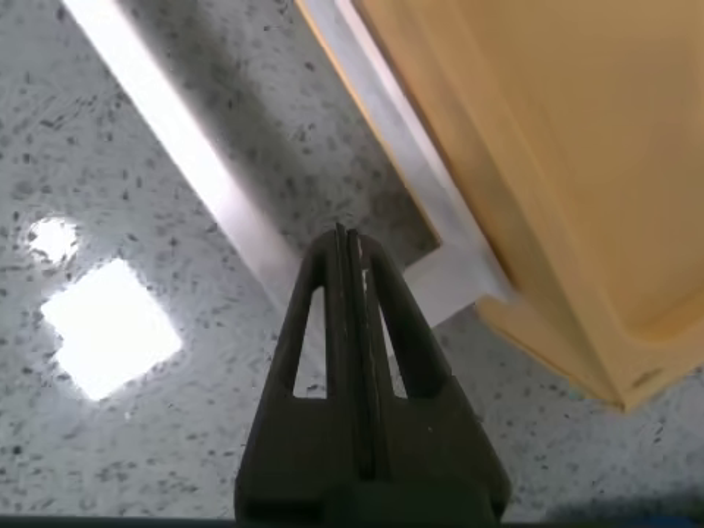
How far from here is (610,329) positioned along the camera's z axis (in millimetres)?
108

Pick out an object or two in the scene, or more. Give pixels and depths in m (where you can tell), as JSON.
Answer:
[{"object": "drawer", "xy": [575, 162]}, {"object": "white handle bar", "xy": [194, 140], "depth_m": 0.121}]

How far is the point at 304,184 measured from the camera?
168 mm

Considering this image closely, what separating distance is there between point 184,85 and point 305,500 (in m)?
0.137

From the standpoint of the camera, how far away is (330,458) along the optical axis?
7.1 centimetres

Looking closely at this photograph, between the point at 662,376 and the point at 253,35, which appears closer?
the point at 662,376

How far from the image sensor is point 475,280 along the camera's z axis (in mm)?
138

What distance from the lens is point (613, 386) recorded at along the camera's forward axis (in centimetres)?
11.2

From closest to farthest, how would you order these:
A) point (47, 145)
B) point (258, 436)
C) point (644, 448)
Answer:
point (258, 436) < point (47, 145) < point (644, 448)

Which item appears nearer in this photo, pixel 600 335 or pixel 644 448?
pixel 600 335

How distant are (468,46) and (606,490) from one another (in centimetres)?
20.9

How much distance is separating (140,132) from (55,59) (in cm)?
3.4

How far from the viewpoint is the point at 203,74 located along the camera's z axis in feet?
0.508

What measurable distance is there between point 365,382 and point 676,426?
0.199m

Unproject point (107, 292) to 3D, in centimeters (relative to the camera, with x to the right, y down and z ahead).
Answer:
(-8.7, 1.0, 16.1)

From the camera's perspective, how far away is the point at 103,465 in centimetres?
17.2

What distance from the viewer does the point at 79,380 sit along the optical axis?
0.165 metres

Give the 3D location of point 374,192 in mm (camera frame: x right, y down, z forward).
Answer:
(8, -26, 173)
